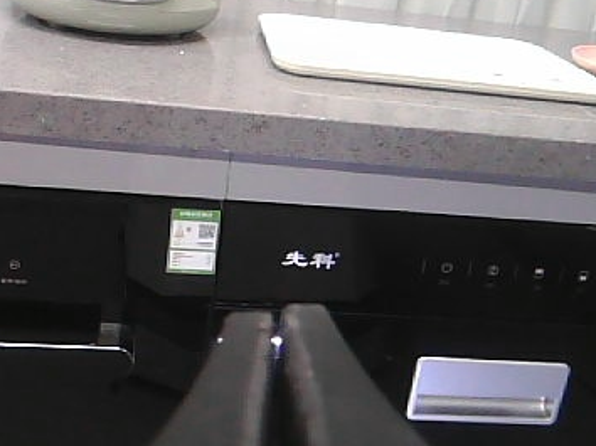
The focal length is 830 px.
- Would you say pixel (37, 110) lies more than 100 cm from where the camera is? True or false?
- False
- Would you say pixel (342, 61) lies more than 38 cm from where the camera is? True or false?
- True
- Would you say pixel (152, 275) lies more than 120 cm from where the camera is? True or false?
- False
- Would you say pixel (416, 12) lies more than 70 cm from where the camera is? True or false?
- True
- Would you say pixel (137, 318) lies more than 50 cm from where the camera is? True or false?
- True
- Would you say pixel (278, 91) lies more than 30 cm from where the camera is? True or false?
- True
